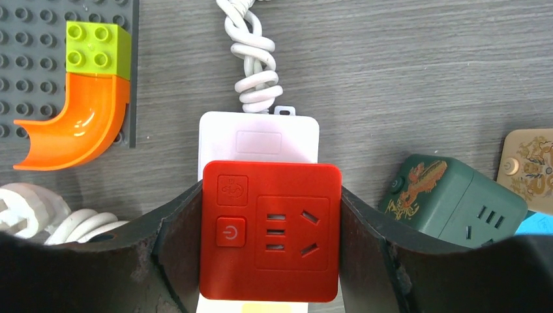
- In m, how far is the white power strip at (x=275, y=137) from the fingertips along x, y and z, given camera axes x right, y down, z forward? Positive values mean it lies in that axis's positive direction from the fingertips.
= (0.002, -0.029, 0.017)
